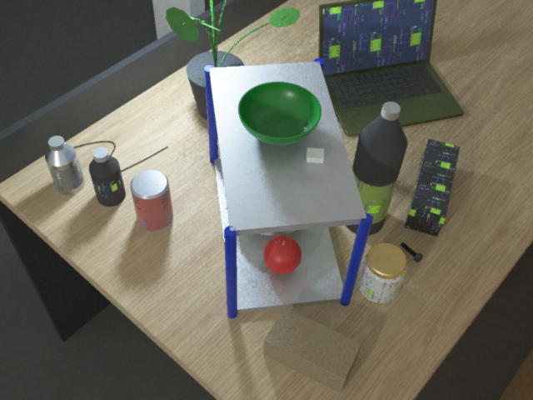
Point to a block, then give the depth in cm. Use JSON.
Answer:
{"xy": [315, 155], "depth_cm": 101.9}

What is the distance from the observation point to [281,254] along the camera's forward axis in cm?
112.5

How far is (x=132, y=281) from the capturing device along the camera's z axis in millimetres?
1169

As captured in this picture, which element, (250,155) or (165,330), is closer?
(250,155)

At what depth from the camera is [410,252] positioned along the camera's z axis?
121.9cm

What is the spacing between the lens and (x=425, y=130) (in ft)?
4.773

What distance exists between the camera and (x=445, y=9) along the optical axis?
1.774m

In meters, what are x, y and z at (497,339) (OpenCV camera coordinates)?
(0.717, 0.433, 1.899)

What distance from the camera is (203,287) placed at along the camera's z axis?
1.165 meters

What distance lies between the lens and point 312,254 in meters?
1.203

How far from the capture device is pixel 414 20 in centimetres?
152.1

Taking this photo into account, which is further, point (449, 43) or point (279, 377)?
point (449, 43)

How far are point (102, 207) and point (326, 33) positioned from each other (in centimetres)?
67.0

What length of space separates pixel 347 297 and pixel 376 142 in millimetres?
290

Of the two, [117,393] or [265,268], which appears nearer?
[265,268]

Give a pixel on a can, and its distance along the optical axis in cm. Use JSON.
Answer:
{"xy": [151, 200], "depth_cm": 116.5}

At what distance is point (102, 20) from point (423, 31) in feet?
5.951

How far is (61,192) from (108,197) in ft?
0.376

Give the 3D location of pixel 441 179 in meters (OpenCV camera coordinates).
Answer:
(0.362, -0.042, 1.263)
